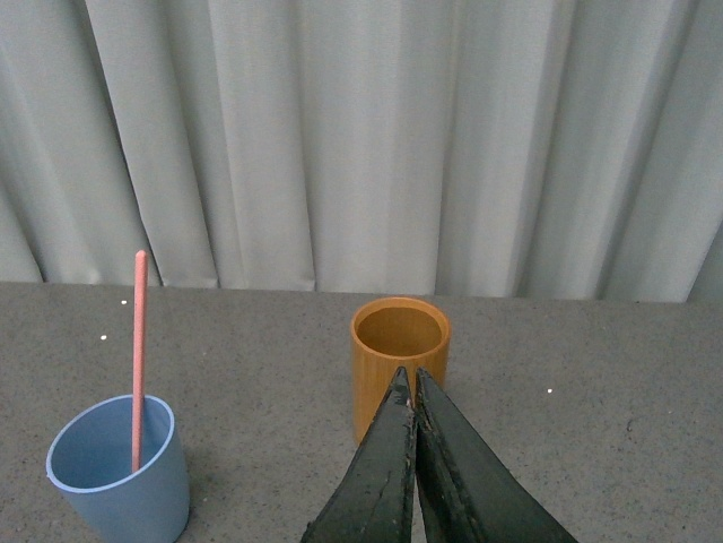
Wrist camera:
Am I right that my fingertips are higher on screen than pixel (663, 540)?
yes

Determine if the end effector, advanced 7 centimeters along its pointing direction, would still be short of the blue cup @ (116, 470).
yes

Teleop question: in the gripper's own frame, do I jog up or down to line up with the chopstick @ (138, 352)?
down

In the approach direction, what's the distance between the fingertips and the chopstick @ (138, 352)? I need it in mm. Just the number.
142

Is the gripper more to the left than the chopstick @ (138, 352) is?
no

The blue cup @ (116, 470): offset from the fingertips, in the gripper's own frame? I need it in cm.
left by 19.2, down by 22.2, forward by 14.0

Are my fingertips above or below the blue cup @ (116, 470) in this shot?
above

